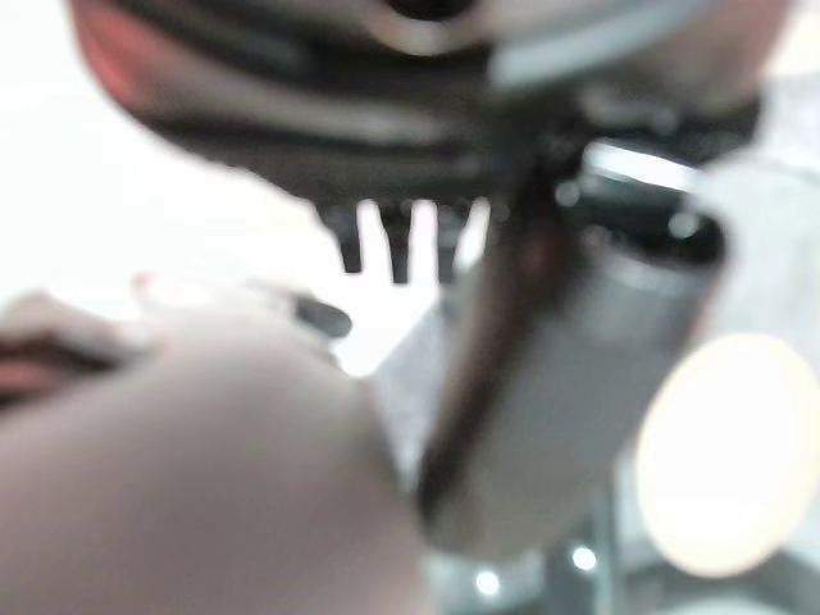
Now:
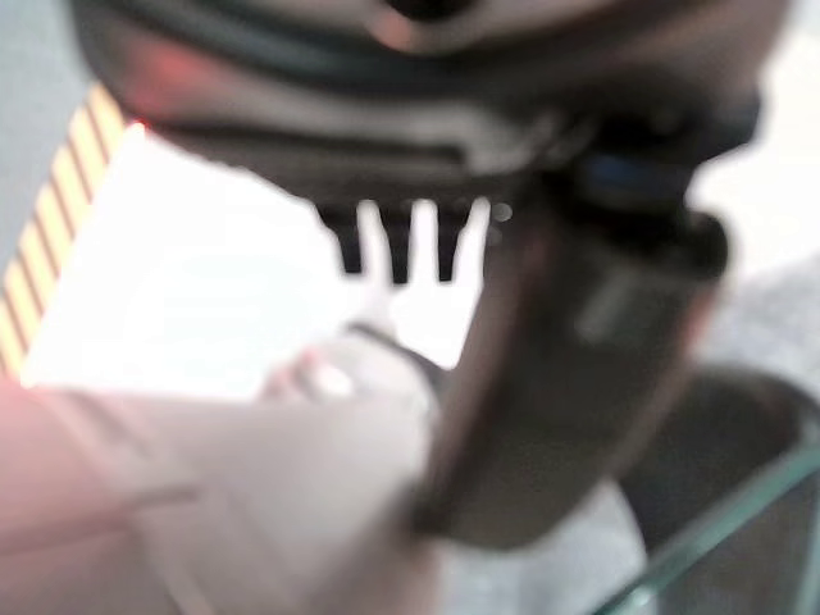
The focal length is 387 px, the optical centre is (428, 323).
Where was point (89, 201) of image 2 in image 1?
out of view
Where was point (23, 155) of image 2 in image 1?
out of view
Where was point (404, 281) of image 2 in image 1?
on the gripper
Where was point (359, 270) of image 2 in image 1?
on the gripper
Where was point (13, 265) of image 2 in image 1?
out of view
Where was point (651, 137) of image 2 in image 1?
on the gripper
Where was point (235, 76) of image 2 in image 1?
on the gripper
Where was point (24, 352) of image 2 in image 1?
out of view
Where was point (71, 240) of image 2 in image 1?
out of view
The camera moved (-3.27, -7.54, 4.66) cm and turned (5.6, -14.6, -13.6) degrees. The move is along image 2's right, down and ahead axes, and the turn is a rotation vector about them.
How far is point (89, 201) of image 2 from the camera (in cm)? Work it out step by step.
Match in image 1: out of view, so can't triangulate
Depth by eye ~ 45.5 cm
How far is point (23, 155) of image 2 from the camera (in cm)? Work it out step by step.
Match in image 1: out of view, so can't triangulate
Depth by eye ~ 45.0 cm
